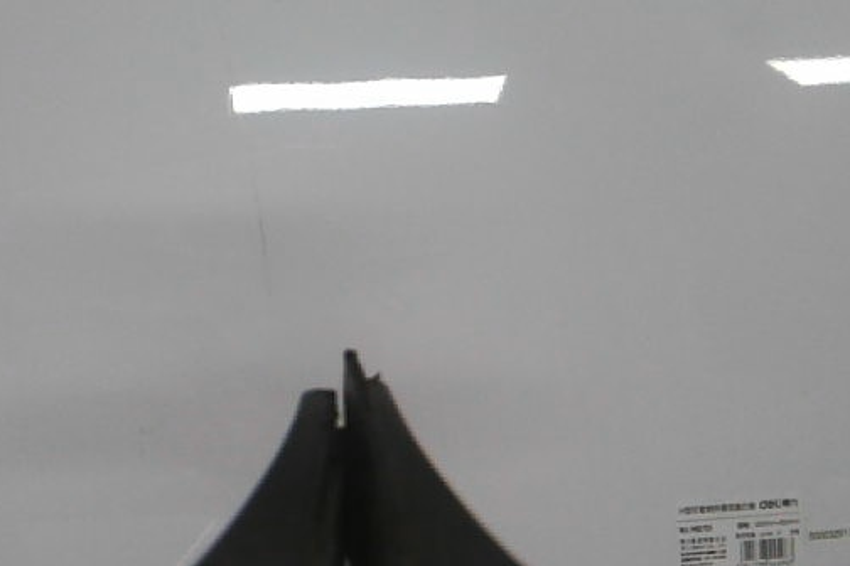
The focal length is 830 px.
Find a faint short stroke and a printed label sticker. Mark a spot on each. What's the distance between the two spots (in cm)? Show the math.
Faint short stroke: at (258, 226), depth ≈ 30.8 cm
Printed label sticker: at (753, 534), depth ≈ 32.5 cm
Offset in the image plane ≈ 22.5 cm
Depth offset = 32.5 − 30.8 = 1.7 cm
Straight-line distance = √(offset in the image plane² + depth offset²) = √(22.5² + 1.7²) = 22.6 cm
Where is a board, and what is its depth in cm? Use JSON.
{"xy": [51, 258], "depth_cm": 30.7}
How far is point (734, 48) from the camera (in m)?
0.309
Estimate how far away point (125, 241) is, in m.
0.307
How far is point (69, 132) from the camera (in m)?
0.302
